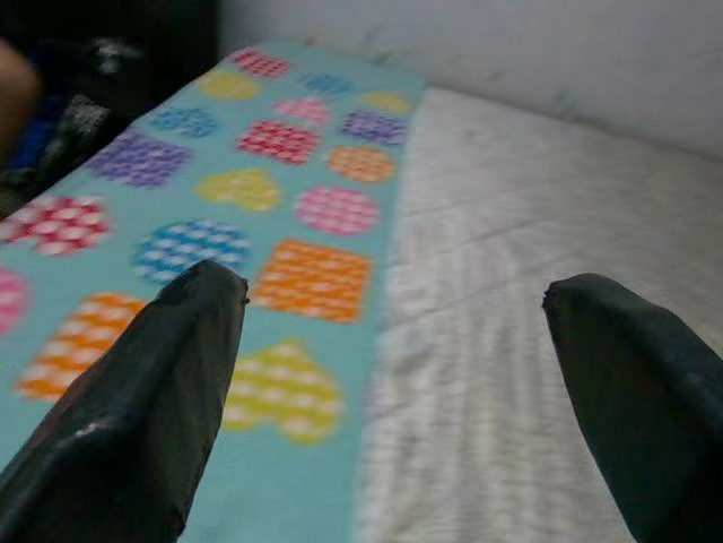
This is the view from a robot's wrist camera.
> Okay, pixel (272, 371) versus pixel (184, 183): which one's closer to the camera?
Closer: pixel (272, 371)
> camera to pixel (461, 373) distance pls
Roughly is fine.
The camera is 52 cm from pixel (461, 373).
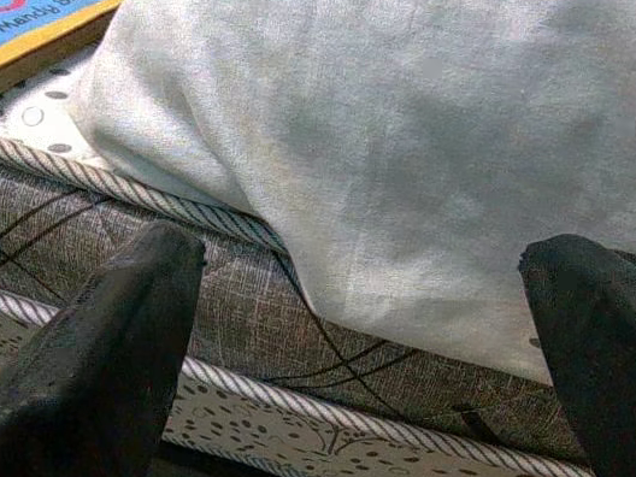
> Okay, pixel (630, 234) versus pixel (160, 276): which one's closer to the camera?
Closer: pixel (160, 276)
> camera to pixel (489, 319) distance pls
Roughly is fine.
The camera is 15 cm from pixel (489, 319).
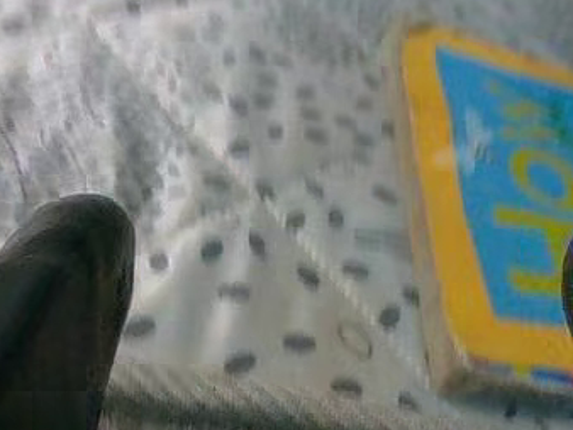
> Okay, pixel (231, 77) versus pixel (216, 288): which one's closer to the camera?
Closer: pixel (216, 288)
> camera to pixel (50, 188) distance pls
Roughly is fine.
The camera is 19 cm from pixel (50, 188).
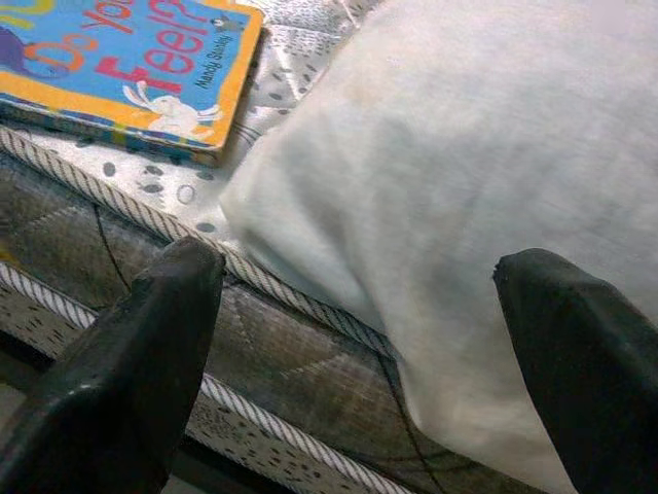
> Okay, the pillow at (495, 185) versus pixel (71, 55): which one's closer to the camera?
Closer: the pillow at (495, 185)
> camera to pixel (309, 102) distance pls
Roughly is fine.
The camera is 16 cm from pixel (309, 102).
